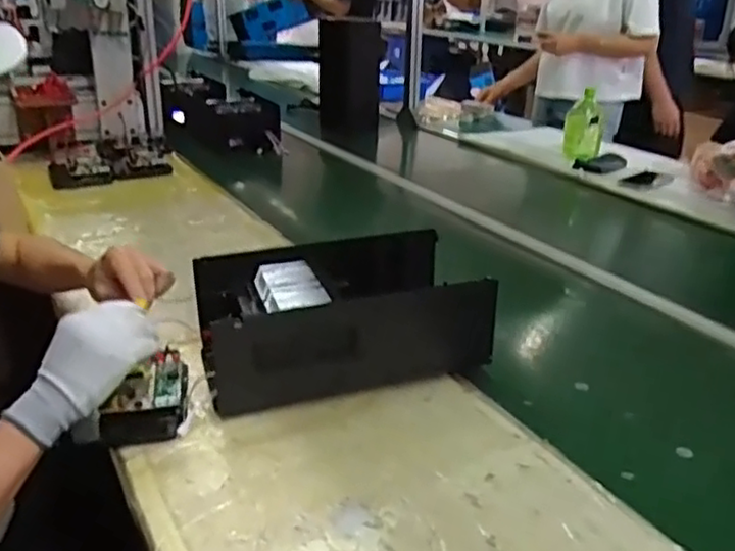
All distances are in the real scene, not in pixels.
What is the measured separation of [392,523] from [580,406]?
32.5 centimetres

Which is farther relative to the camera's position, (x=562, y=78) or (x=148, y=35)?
(x=562, y=78)

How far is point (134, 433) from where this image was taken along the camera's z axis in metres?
0.802

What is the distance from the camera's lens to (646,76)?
2472 mm

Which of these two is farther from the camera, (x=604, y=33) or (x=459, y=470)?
(x=604, y=33)

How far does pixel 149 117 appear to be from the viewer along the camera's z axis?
6.841ft

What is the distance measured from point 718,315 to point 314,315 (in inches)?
36.43

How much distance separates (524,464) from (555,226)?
208.0cm

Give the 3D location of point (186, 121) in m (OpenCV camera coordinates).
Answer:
(-0.627, -0.532, 2.460)

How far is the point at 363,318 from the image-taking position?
867mm

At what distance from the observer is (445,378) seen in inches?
35.38

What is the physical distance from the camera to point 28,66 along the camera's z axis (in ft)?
7.160

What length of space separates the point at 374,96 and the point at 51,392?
1.870 metres

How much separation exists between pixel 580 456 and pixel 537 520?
0.141m

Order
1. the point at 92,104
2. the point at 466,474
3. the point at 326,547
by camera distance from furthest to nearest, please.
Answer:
the point at 92,104, the point at 466,474, the point at 326,547

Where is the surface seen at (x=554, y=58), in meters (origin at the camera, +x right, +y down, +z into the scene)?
(0.631, -0.730, 2.364)

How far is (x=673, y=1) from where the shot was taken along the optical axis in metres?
2.561

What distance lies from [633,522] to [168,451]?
0.484m

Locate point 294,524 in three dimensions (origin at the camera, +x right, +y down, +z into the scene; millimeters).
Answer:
(-70, 238, 675)

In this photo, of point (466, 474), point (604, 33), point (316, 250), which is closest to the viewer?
point (466, 474)

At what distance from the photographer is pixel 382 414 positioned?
0.853 meters

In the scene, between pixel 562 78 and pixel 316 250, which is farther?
pixel 562 78

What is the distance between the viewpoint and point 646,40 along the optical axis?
91.51 inches
